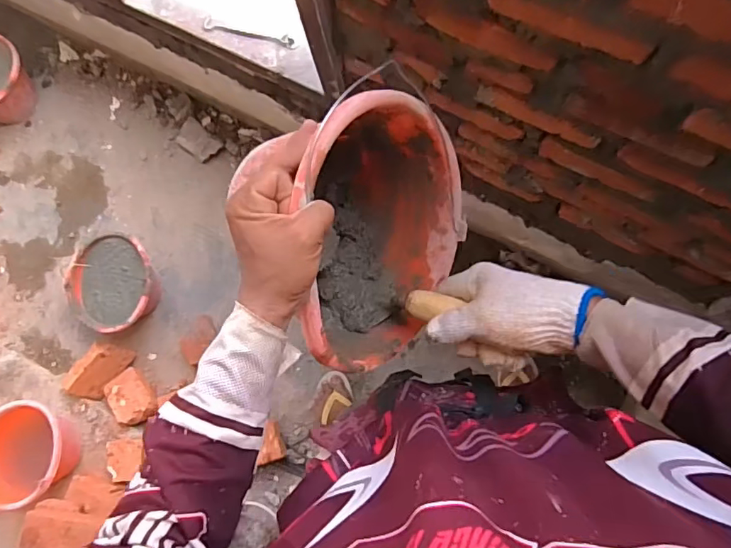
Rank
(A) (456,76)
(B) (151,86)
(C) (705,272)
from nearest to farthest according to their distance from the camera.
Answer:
(A) (456,76)
(C) (705,272)
(B) (151,86)

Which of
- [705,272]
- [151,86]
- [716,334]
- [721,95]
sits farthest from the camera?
[151,86]

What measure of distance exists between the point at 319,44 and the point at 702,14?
0.56 m

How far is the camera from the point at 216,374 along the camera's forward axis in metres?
0.37

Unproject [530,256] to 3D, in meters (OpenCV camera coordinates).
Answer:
(0.429, -0.044, 1.377)

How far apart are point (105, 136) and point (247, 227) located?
1.49m

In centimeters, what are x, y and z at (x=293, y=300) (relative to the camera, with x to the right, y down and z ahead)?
(-5.4, 2.1, 38.3)

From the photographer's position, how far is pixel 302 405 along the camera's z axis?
139.0 cm

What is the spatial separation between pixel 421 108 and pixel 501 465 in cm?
30.2

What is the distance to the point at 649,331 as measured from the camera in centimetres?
38.4

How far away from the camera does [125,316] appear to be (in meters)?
1.37

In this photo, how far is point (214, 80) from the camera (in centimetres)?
132.8

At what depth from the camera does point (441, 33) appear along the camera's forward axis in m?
0.69

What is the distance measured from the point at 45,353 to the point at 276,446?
79.2 centimetres

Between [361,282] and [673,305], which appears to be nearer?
[361,282]

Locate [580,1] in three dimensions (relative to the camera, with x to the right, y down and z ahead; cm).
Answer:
(21.2, -26.9, 54.2)

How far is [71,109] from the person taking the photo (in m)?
1.65

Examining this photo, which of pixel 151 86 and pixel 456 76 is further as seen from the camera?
pixel 151 86

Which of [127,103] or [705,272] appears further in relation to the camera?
[127,103]

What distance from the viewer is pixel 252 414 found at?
0.38 m

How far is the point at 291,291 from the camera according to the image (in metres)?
0.38

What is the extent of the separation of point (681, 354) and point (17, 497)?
1599 mm
